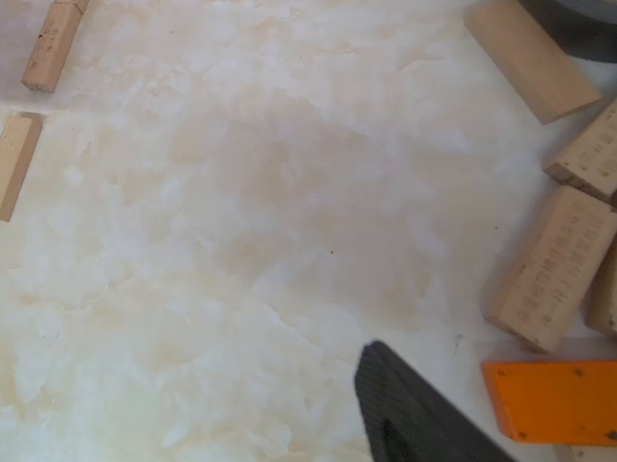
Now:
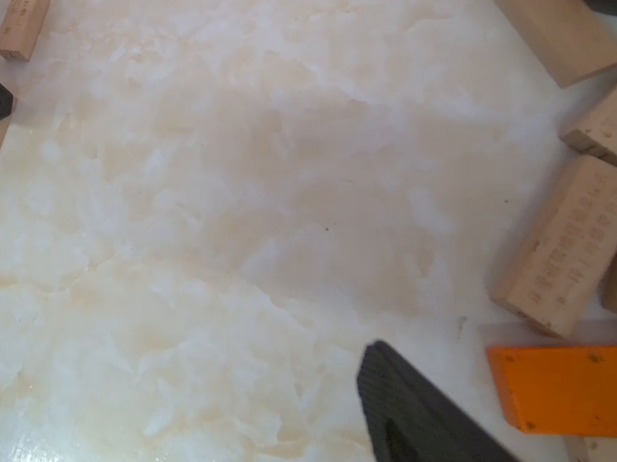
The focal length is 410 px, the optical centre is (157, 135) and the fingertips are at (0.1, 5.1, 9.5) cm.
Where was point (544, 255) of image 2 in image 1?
[530, 277]
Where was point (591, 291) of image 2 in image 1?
[574, 310]
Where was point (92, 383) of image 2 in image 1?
[112, 397]
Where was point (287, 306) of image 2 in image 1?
[295, 324]
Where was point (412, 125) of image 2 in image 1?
[409, 156]
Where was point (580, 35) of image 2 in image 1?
[557, 77]
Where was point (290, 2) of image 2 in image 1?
[296, 43]
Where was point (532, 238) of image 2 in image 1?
[520, 262]
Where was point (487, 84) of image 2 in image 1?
[476, 120]
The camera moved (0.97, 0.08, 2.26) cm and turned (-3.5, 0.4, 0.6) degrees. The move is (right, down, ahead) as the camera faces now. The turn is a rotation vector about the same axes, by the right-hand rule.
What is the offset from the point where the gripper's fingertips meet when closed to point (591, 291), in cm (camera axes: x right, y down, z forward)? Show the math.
Same point in image 1: (574, 310)
Lens distortion: small
Without the rotation = (574, 310) rotated by (3.5, -0.4, -0.6) degrees = (560, 276)
Disparity in x = 560 − 591 = -31 px
Pixels from centre = 560 − 157 = 403 px
Depth = (focal length × move right − pixels from centre × move ahead) / disparity = (410 × 0.97 − 403 × 2.26) / (-31) = (397.7 − 910.78) / (-31) = -513.08 / (-31) = 16.6 cm
Right of the camera ≈ 17.7 cm
Down from the camera ≈ 5.9 cm
Offset = (right, down, depth) − fingertips = (17.7, 5.9, 16.6) − (0.1, 5.1, 9.5) = (17.6, 0.8, 7.1) cm
Between the fingers? no
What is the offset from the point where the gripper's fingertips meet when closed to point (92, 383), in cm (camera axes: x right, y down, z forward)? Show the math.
Same point in image 1: (112, 397)
Lens distortion: small
Without the rotation = (112, 397) rotated by (3.5, -0.4, -0.6) degrees = (113, 364)
Disparity in x = 113 − 92 = 21 px
Pixels from centre = 113 − 157 = -44 px
Depth = (focal length × move right − pixels from centre × move ahead) / disparity = (410 × 0.97 − (-44) × 2.26) / 21 = (397.7 − (-99.44)) / 21 = 497.14 / 21 = 23.7 cm
Right of the camera ≈ -3.7 cm
Down from the camera ≈ 13.4 cm
Offset = (right, down, depth) − fingertips = (-3.7, 13.4, 23.7) − (0.1, 5.1, 9.5) = (-3.8, 8.3, 14.2) cm
Between the fingers? no
